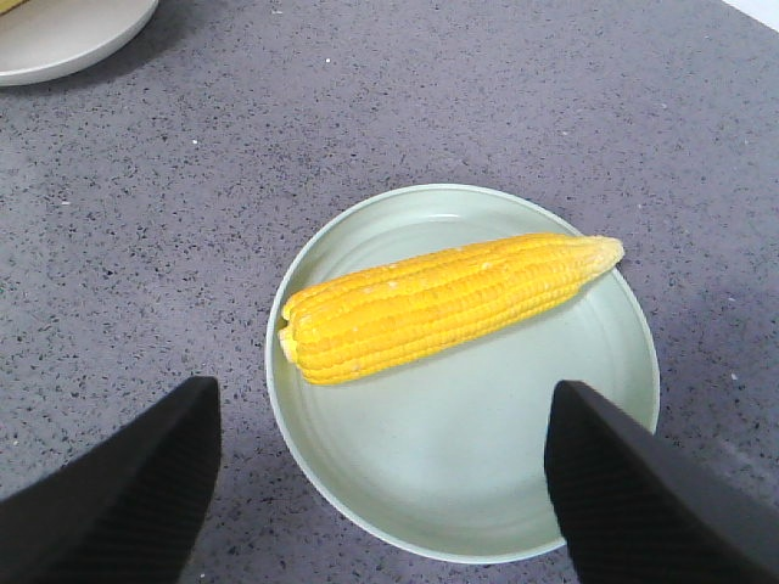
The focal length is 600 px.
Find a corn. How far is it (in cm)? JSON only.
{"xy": [369, 321], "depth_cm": 27.3}
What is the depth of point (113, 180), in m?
0.351
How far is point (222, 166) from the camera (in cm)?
36.3
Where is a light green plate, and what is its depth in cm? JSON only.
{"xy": [422, 449], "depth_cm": 28.7}
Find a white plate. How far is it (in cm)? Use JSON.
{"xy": [52, 39], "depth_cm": 38.9}
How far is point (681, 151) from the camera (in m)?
0.402
